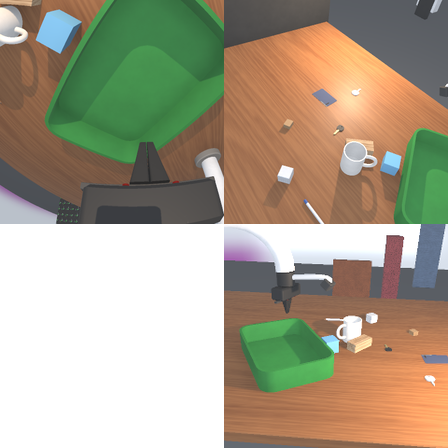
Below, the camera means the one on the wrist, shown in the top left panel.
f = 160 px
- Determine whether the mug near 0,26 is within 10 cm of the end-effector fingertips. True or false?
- False
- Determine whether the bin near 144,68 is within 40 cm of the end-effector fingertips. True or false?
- True
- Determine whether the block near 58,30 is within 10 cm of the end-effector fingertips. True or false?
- False
